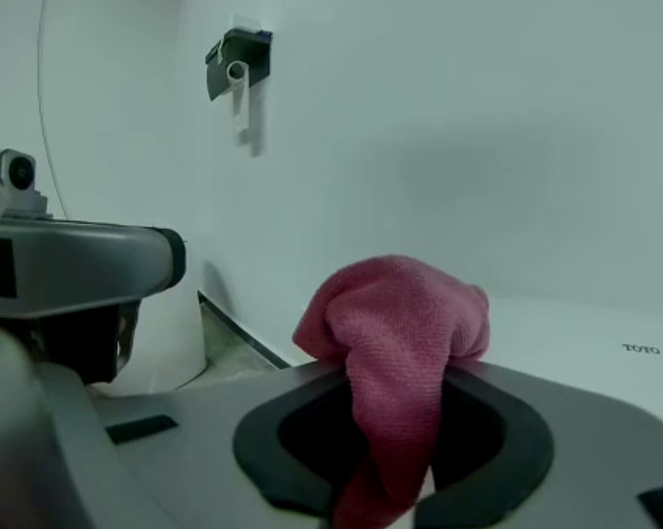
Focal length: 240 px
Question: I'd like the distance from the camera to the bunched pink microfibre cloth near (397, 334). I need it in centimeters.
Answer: About 8.2 cm

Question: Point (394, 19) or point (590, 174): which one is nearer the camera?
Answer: Point (590, 174)

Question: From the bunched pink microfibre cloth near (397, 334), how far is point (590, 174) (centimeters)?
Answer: About 30.2 cm

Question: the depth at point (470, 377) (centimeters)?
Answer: About 7.1 cm

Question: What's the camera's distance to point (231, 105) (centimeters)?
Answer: About 62.0 cm

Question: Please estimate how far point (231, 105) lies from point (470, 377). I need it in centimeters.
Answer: About 82.7 cm

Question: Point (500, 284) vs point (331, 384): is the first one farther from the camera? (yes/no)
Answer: Yes

